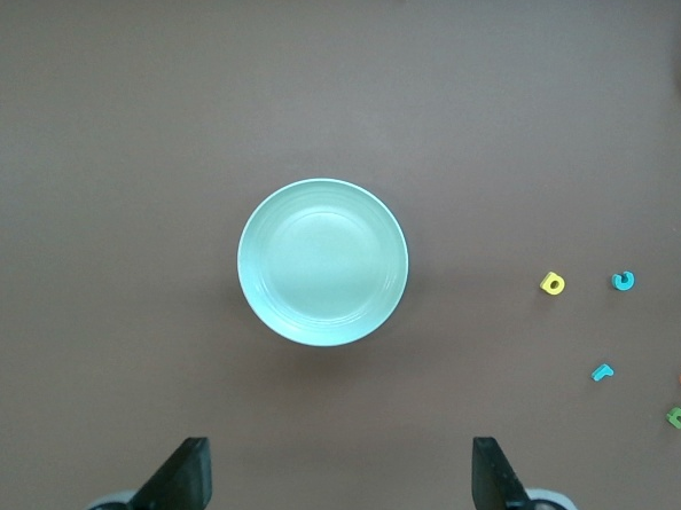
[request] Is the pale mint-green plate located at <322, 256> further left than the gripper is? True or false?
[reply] true
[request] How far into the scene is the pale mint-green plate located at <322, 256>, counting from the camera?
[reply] 53.4 centimetres
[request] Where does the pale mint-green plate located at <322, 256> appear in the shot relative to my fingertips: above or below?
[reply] above
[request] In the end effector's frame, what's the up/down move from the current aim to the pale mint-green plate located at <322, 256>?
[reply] up 5.7 centimetres
